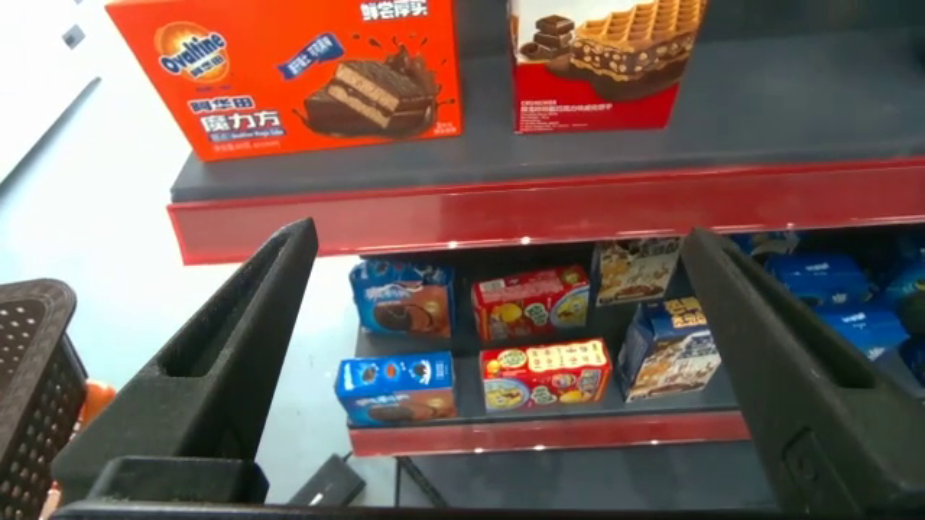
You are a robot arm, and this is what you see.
The camera sees the blue box near (393,389) at a depth of 509 mm.
The maximum extent of the blue box near (393,389) is roughly 124 mm.
Out of the dark woven basket and the red box near (531,304), the one further from the camera is the red box.
